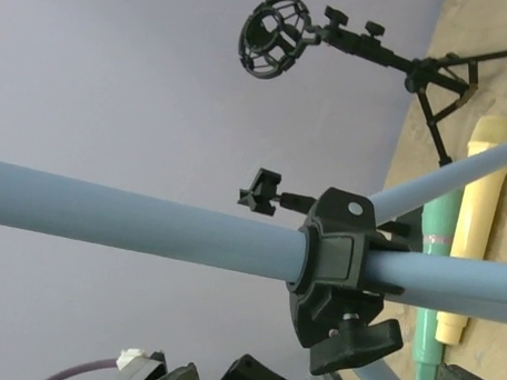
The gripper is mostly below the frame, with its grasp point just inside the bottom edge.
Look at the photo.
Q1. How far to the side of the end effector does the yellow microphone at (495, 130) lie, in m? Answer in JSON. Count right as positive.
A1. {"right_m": 0.171}

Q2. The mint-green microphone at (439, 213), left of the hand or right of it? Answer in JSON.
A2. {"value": "right"}

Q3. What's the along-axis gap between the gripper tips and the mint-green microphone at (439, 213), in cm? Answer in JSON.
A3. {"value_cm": 34.1}

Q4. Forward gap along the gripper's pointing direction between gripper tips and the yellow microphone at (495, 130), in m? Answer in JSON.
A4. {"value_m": 0.343}

